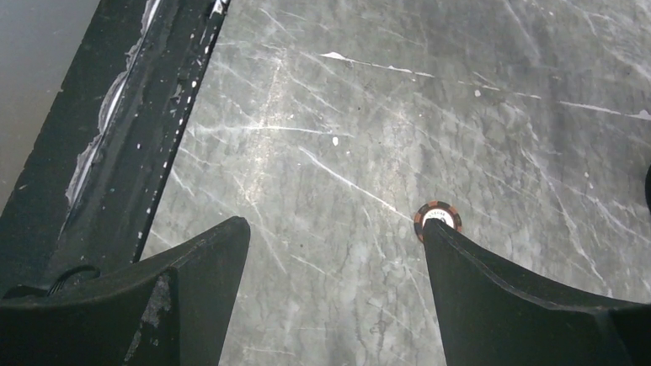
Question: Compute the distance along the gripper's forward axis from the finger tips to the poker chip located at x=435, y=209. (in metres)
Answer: About 0.101m along the axis.

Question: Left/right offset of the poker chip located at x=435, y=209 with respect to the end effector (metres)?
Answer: 0.081m right, roughly.

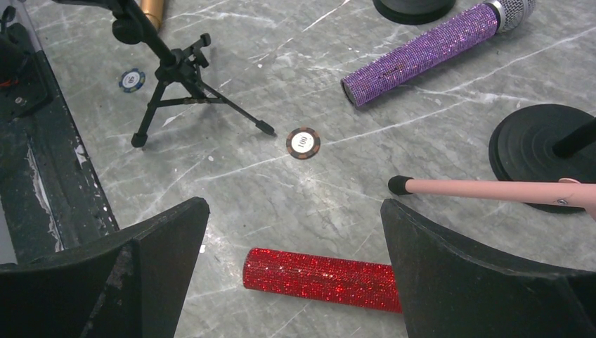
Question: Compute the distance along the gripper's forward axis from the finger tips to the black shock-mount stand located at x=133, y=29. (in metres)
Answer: About 0.176m along the axis.

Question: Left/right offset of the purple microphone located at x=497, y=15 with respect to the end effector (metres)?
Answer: 0.221m right, roughly.

